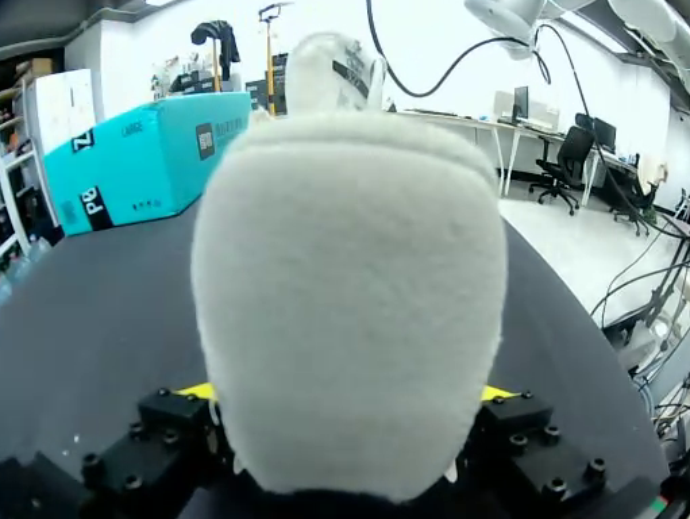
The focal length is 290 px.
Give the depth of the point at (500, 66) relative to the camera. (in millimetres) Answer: Approximately 2357 mm.
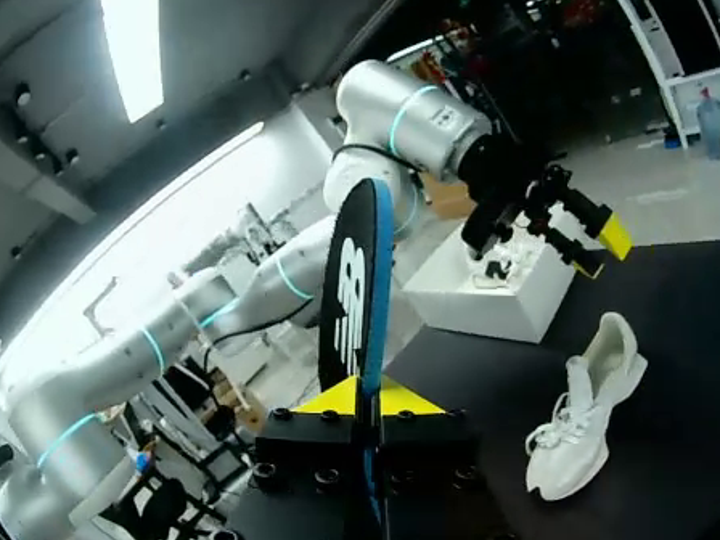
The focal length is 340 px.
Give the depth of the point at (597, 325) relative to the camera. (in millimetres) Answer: Approximately 531 mm.
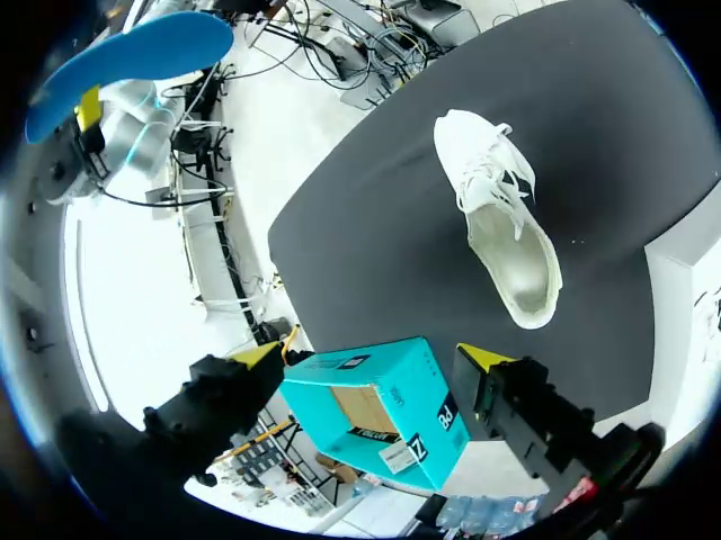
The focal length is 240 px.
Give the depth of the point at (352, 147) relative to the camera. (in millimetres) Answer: Approximately 420 mm.
